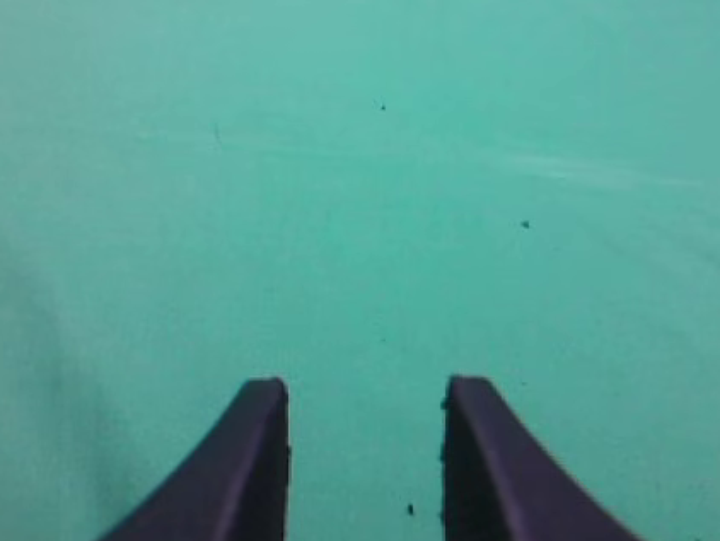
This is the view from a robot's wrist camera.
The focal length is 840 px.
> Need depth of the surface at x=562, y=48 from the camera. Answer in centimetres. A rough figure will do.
48
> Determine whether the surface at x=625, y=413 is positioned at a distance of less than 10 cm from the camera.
No
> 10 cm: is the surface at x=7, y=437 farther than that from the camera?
Yes
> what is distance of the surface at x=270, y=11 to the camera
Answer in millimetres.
480
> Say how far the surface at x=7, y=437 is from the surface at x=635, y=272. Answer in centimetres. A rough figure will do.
24
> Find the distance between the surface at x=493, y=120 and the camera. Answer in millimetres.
417
